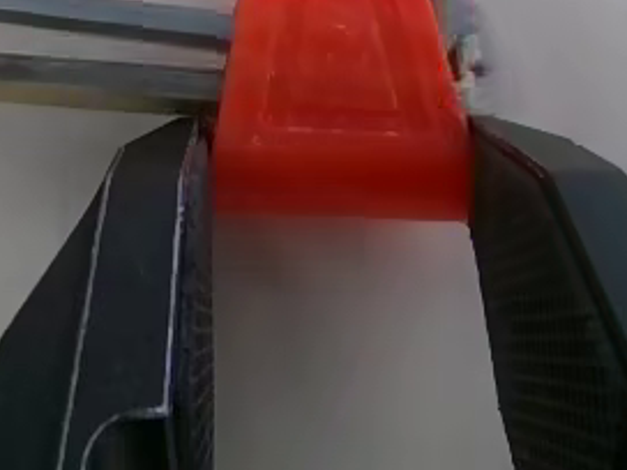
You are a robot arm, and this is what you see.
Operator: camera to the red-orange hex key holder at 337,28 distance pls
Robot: It's roughly 0.097 meters from the lens.
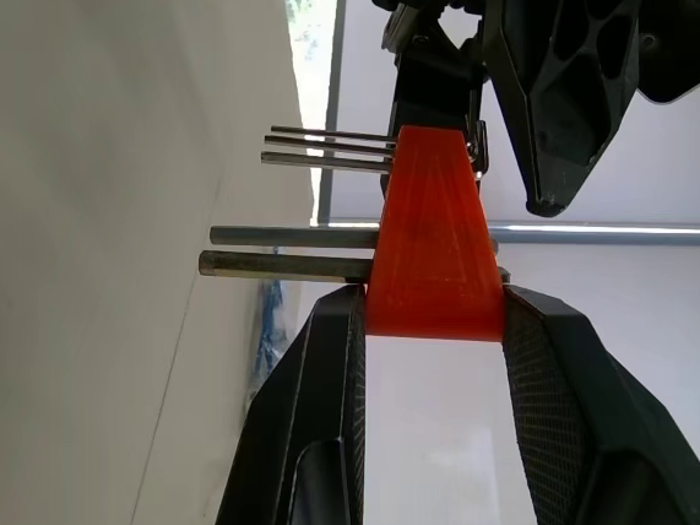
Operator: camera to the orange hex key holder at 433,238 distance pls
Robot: It's roughly 0.100 meters from the lens.
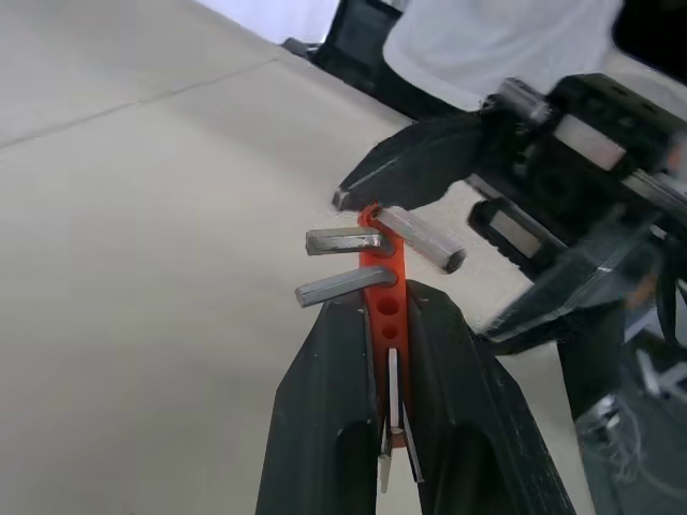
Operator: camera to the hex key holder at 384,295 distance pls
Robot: It's roughly 0.084 meters from the lens.
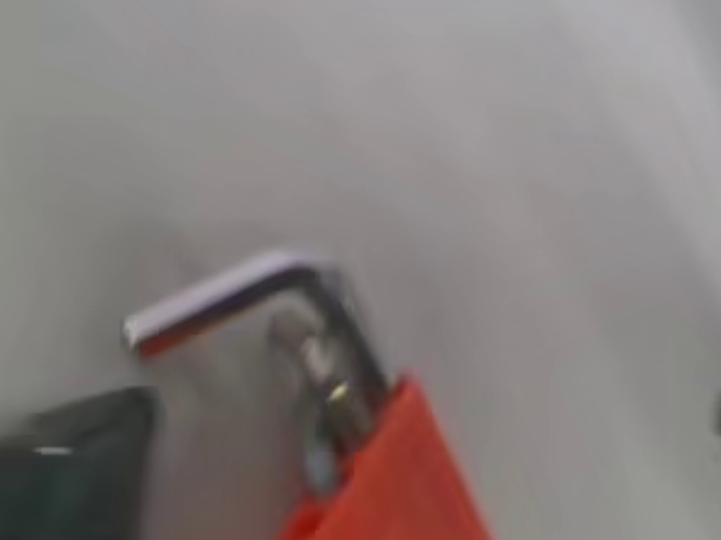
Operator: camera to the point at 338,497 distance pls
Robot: It's roughly 0.103 meters from the lens.
